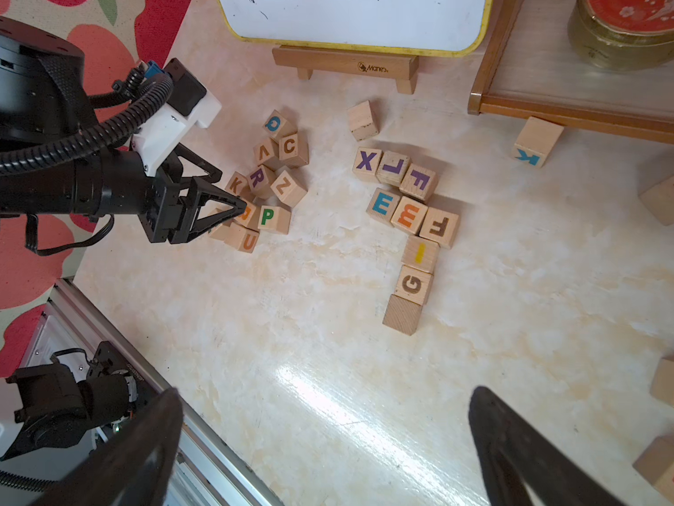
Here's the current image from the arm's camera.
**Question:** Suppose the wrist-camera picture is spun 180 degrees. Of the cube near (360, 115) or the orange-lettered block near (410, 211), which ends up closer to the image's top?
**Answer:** the orange-lettered block

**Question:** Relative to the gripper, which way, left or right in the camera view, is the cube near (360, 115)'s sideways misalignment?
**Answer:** right

